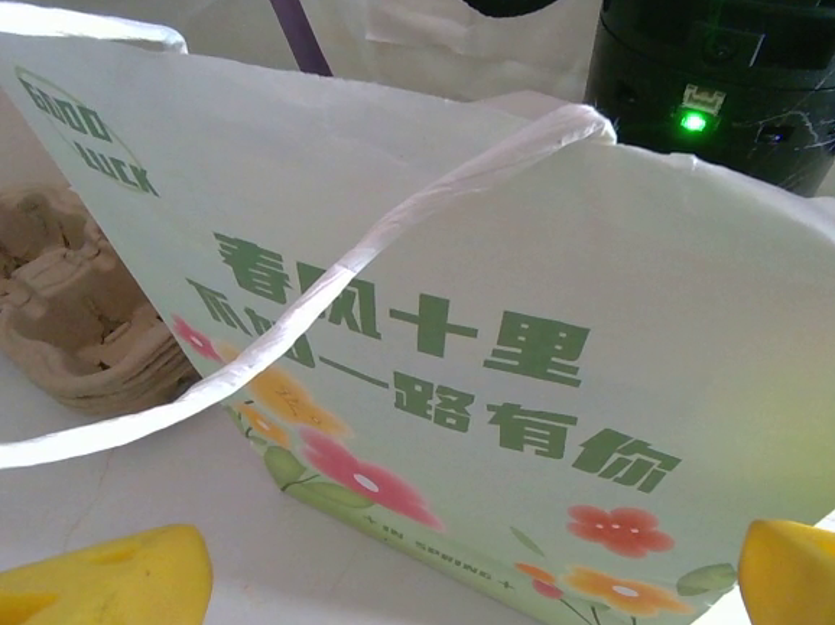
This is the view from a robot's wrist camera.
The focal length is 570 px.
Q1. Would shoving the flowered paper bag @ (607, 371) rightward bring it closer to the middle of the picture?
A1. No

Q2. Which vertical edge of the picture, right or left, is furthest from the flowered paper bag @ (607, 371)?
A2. Left

